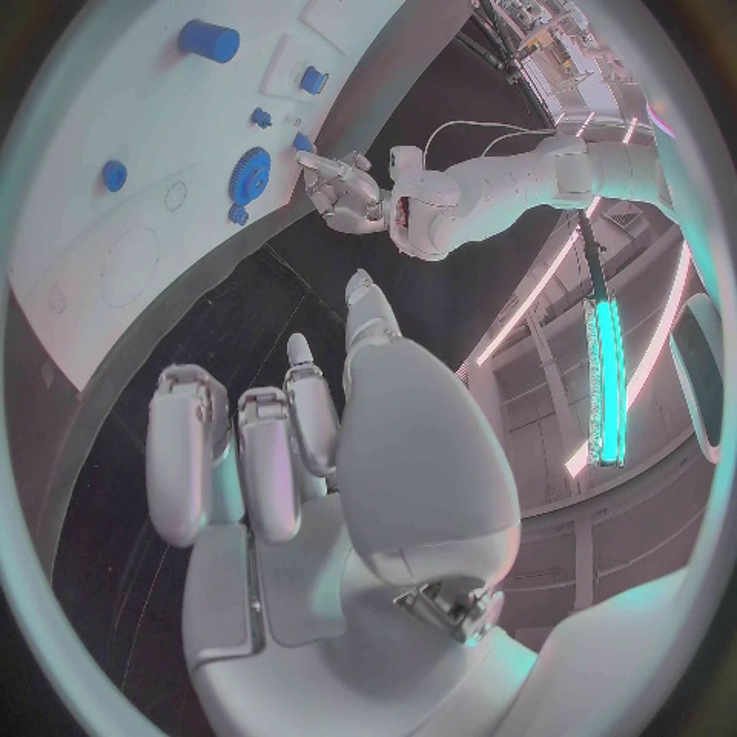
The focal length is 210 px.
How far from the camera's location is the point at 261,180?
0.194m

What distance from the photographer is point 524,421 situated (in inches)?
87.06

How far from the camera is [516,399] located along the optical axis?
2.363m

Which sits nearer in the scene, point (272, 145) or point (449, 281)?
point (272, 145)

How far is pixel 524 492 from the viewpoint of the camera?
183.6 centimetres

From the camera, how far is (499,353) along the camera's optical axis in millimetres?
2646

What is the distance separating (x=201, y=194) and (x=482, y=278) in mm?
1312

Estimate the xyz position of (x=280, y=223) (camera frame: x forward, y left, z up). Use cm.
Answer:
(38.2, 17.4, 24.5)

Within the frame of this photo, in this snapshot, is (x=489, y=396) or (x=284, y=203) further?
(x=489, y=396)

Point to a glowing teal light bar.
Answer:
(605, 383)

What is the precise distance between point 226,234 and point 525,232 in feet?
4.790

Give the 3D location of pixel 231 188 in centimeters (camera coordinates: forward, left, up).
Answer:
(17.2, 14.6, 16.1)

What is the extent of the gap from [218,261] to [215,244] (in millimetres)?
40

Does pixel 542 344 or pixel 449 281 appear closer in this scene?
pixel 449 281

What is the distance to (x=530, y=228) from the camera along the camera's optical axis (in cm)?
91.3

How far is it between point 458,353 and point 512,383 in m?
1.831

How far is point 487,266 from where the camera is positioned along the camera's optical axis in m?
1.038

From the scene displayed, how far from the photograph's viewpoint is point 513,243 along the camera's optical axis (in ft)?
3.165
